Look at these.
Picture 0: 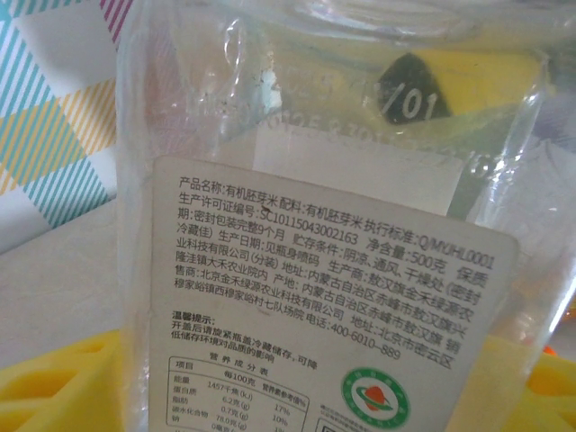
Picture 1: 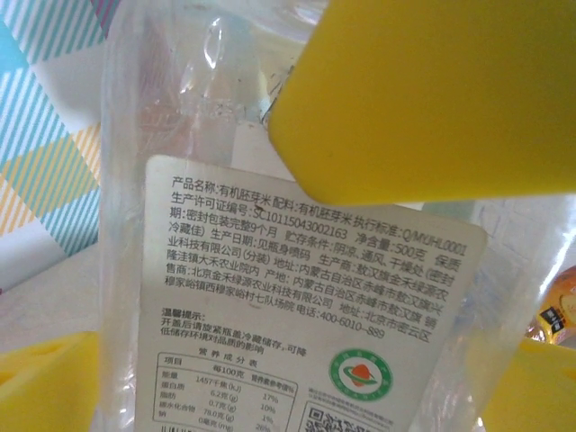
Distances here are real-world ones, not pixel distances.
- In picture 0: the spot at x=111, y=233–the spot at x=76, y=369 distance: 46.5 centimeters
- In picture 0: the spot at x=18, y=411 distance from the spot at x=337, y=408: 5.1 centimeters
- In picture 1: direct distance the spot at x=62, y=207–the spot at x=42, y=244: 6.1 centimeters
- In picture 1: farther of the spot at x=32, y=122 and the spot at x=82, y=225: the spot at x=82, y=225
